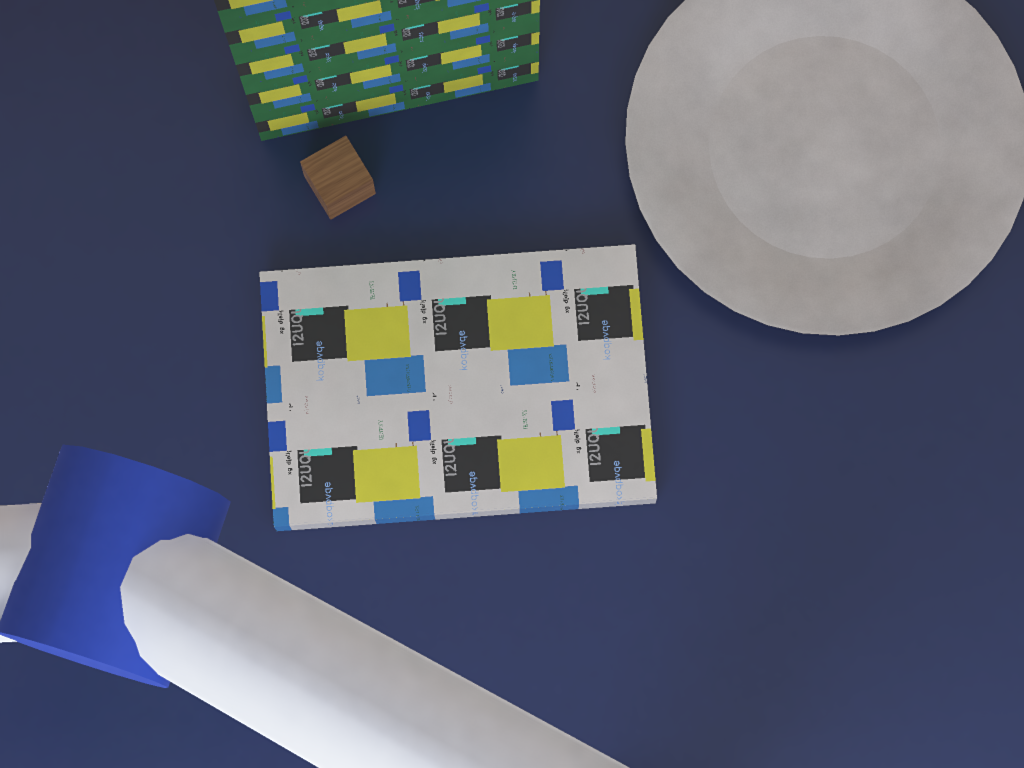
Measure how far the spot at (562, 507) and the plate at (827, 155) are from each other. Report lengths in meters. 0.30 m
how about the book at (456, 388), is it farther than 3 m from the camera No
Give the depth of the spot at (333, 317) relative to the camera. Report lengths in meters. 1.69 m
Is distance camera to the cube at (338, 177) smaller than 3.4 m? Yes
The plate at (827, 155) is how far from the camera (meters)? 1.73 m
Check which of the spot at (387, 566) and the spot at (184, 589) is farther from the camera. The spot at (387, 566)
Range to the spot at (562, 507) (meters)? 1.67 m
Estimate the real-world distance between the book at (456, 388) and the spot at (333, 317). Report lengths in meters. 0.09 m
